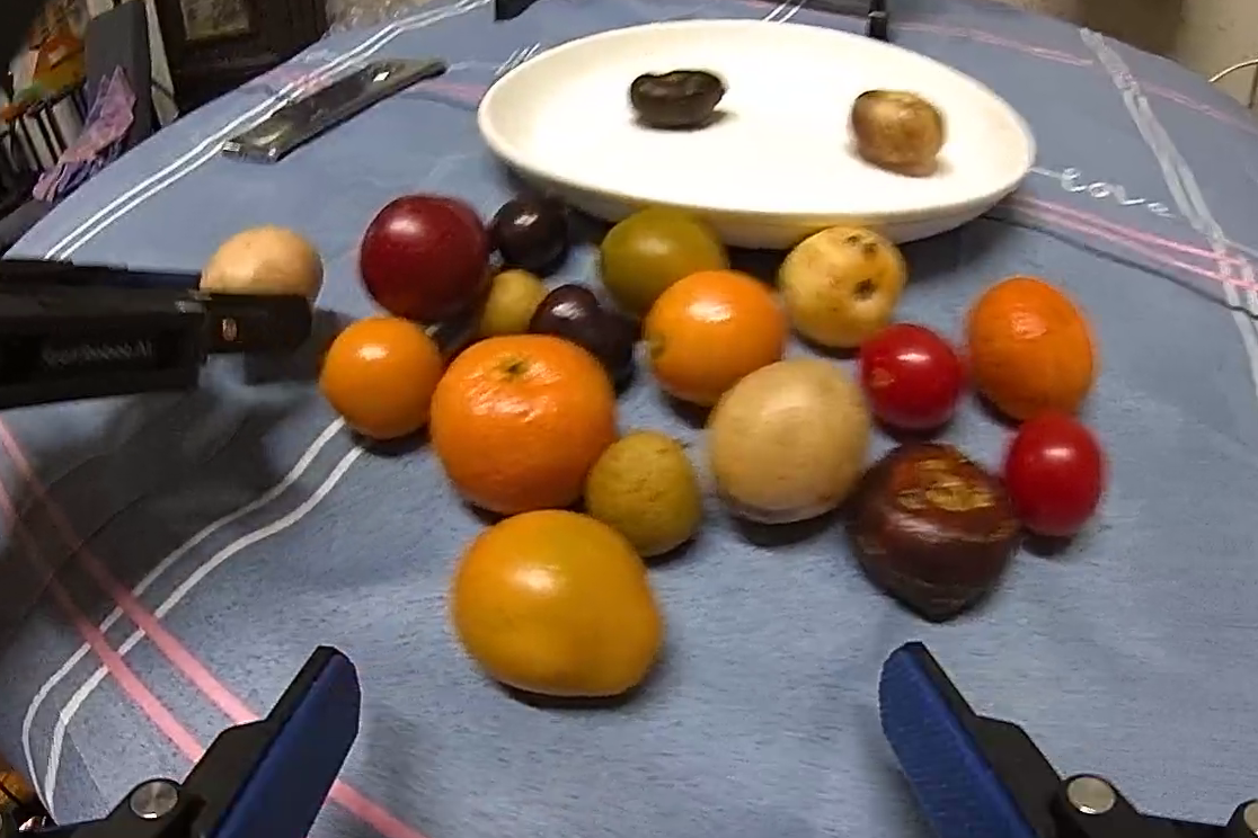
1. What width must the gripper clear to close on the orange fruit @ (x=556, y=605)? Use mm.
about 40 millimetres
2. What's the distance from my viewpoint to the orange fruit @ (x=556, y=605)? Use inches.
about 4.8 inches
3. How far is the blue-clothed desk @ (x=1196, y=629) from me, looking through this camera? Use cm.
about 13.2 centimetres
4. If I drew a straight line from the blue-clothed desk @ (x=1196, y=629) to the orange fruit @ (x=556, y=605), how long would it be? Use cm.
about 16.3 centimetres
